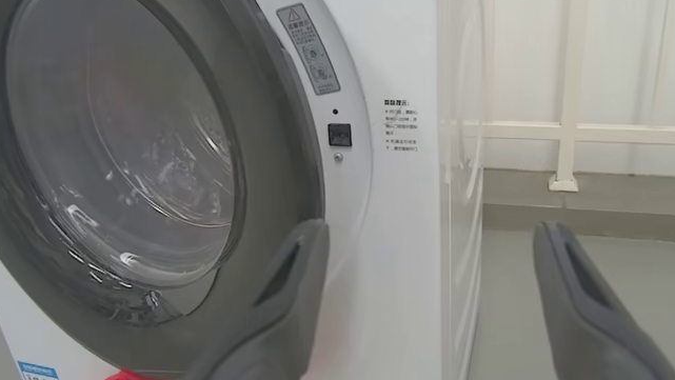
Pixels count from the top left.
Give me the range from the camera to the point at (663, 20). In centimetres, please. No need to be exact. 104 centimetres
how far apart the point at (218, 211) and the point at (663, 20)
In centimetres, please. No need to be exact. 104 centimetres
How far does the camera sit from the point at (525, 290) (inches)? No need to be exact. 38 inches
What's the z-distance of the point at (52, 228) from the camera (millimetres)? 603 millimetres
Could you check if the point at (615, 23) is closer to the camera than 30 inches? Nope
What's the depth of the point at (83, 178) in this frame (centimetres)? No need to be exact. 62 centimetres
